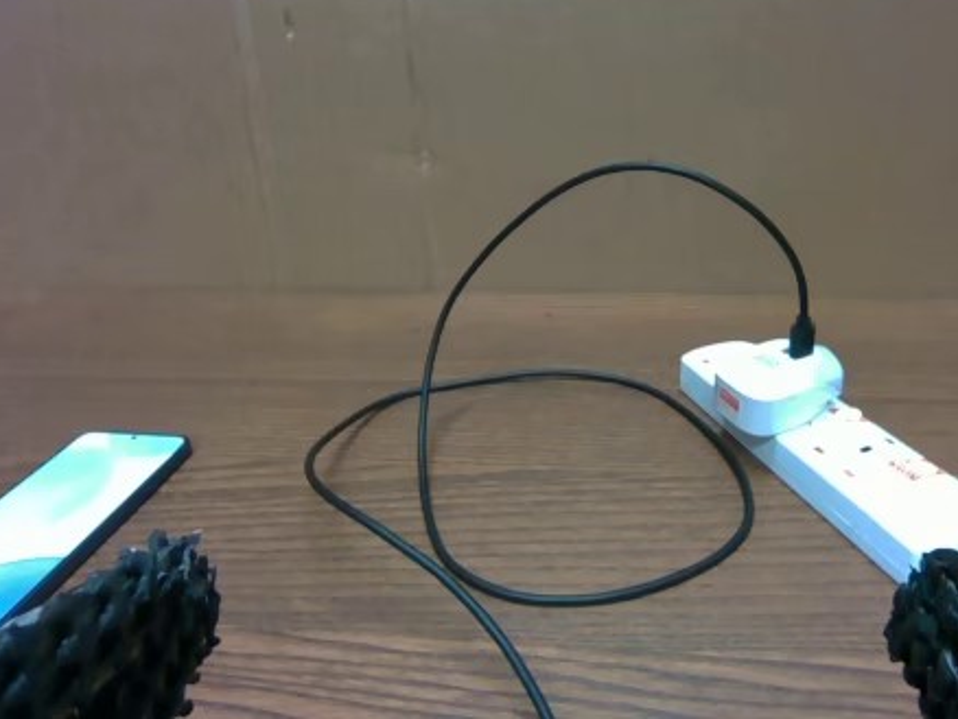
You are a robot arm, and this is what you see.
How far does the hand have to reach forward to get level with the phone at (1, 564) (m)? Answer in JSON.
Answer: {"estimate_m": 0.186}
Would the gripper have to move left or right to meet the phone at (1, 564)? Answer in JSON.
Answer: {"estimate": "left"}
